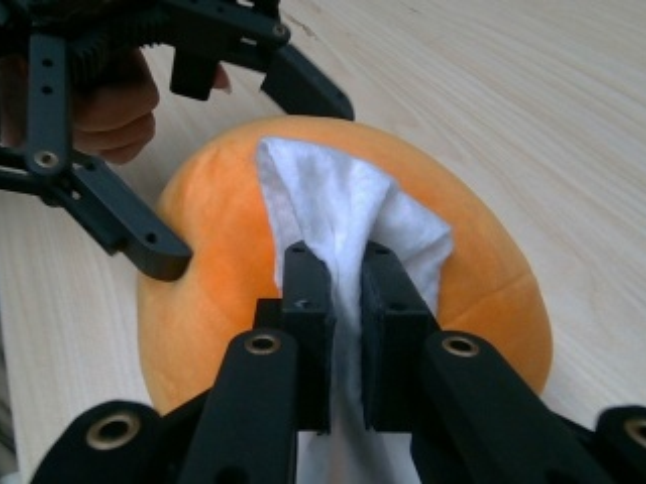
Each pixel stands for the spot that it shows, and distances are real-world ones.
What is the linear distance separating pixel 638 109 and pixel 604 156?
0.047 metres

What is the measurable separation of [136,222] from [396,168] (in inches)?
2.98

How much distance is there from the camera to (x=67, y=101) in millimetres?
133

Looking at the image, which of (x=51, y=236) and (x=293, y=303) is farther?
(x=51, y=236)

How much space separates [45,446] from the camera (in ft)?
0.569

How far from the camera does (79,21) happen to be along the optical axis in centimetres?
14.7

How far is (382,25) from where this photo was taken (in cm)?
34.7

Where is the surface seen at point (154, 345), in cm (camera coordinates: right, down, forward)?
(-4.5, 2.8, 11.3)

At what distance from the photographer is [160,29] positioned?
0.163 meters

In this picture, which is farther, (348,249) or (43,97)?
(43,97)

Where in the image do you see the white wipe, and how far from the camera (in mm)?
(340, 216), 99 mm

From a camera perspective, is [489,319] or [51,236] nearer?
[489,319]

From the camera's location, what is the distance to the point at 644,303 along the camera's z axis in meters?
0.193

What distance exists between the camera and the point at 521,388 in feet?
0.195

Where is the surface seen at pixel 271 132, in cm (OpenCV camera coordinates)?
(-1.6, -3.4, 13.3)

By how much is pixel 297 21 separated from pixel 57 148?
29.5 cm

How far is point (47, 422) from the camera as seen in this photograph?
18.0cm

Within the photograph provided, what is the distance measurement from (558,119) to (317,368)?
252 mm
